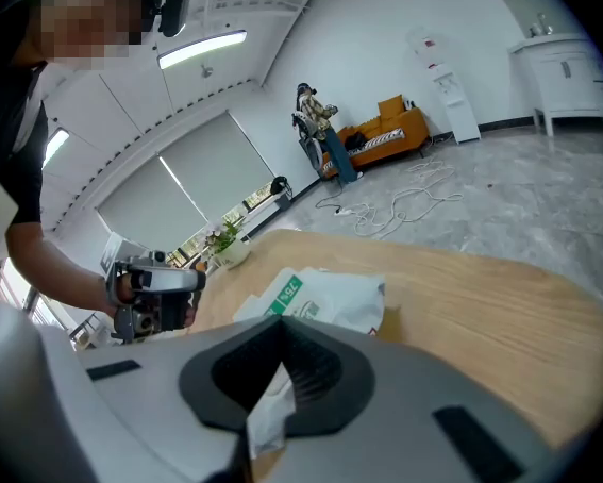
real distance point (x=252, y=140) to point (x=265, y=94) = 1.28 metres
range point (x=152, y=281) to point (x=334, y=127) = 3.45 metres
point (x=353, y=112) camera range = 2.18 metres
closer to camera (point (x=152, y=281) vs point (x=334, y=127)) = point (x=152, y=281)
